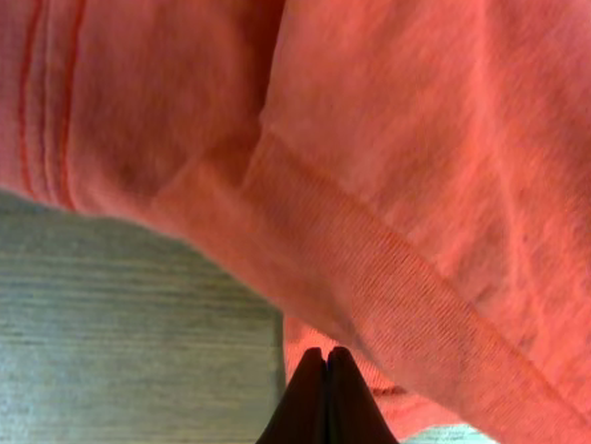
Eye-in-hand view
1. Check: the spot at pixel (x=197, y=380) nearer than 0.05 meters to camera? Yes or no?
No.
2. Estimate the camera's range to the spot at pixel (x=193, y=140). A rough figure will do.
0.08 meters.
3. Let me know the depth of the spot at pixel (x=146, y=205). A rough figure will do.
0.09 meters.
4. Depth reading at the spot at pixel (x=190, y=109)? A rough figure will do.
0.08 meters.
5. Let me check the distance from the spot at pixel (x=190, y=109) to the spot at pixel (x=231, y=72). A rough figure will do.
0.01 meters.
